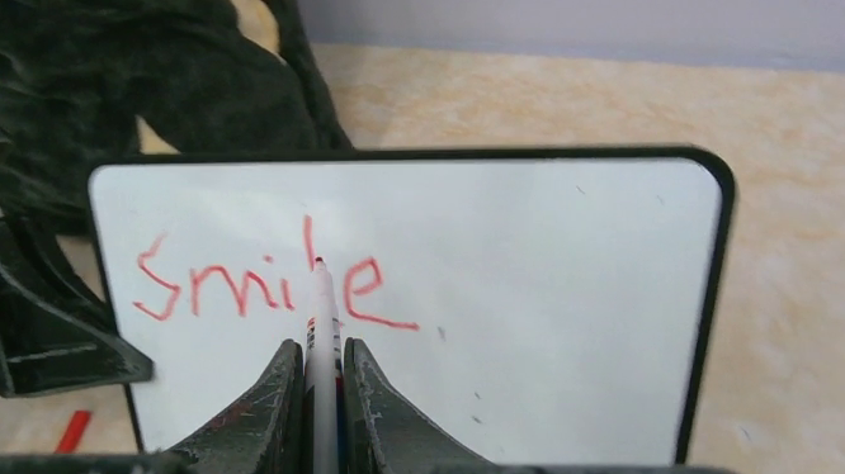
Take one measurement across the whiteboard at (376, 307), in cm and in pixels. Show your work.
Physical span: about 29.4 cm
Opposite edges: (113, 307), (711, 307)
Span in the image = 711 - 113 = 598 px
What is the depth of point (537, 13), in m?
0.53
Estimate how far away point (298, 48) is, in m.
0.46
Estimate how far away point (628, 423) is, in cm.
24.1
